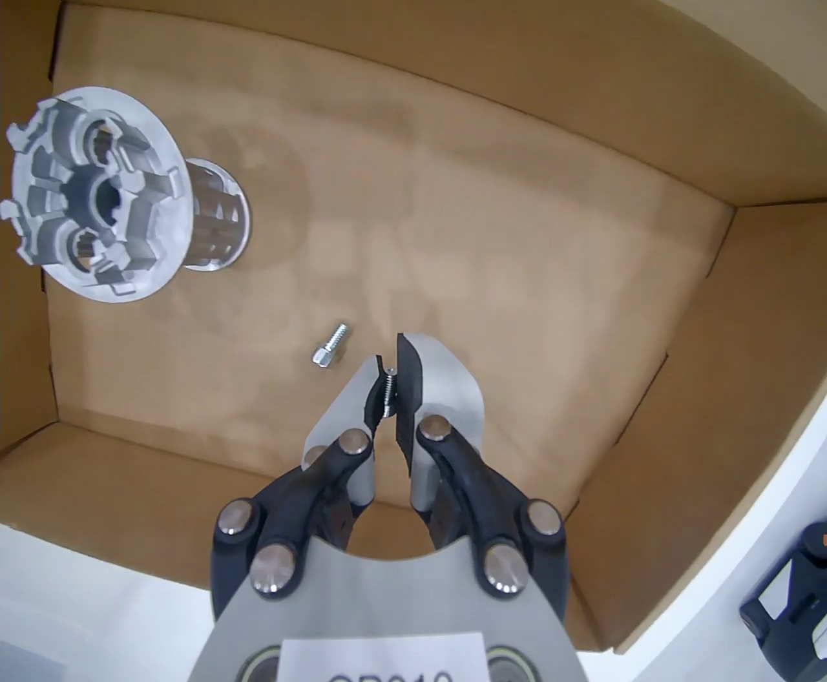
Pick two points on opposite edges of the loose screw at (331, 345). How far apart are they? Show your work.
Actual size ~ 2.4 cm
Edge pixels: (317, 366), (346, 325)
Size in pixels = sqrt((346 - 317)**2 + (366 - 325)**2) = 50 px
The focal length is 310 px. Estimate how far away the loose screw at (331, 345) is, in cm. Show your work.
Distance = focal length * actual size / size in pixels = 310 * 2.4 / 50 = 14.9 cm
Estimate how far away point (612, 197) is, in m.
0.134
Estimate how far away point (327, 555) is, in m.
0.062
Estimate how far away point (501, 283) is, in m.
0.147
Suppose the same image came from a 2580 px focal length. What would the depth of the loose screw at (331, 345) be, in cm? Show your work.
Distance = focal length * actual size / size in pixels = 2580 * 2.4 / 50 = 123.8 cm
